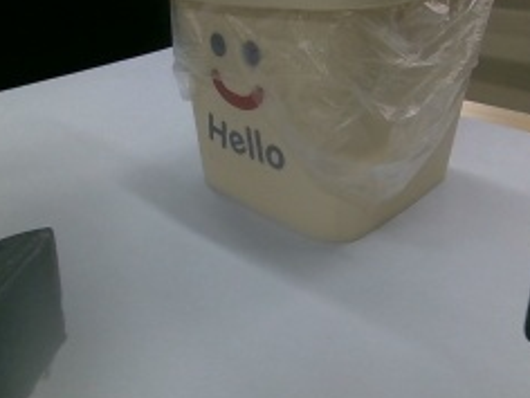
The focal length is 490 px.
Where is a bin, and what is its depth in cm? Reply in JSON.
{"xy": [331, 32], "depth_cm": 22.4}
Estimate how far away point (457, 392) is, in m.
0.20
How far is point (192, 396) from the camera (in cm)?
20.1
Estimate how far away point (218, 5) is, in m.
0.26
